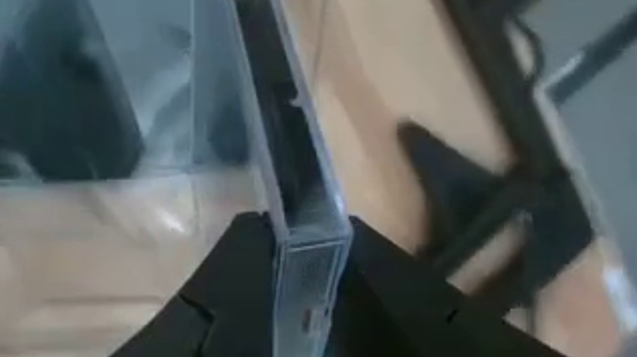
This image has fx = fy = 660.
The real-world distance between point 408,148 and point 595,232 is approximately 16.2 centimeters.
The camera's distance to point 77,347 comes out to 34.0 centimeters.
Checking point 246,287 against point 408,148, the one with less depth is point 246,287.
Between point 267,319 and point 595,232, the one that comes first in depth is point 267,319.
Point 263,168 has a depth from the camera of 10.3 centimeters.
The depth of point 412,7 is 40.9 centimeters.
